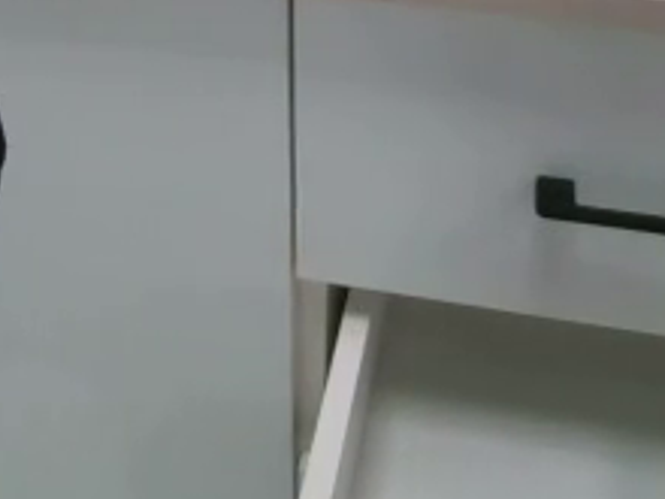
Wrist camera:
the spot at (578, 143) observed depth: 509 mm.
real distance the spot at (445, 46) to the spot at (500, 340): 375 mm.
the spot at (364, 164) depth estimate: 543 mm.
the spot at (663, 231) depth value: 510 mm.
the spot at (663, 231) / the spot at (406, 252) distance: 147 mm.
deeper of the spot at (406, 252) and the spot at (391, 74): The spot at (406, 252).
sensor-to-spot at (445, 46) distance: 480 mm.
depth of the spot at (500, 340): 804 mm.
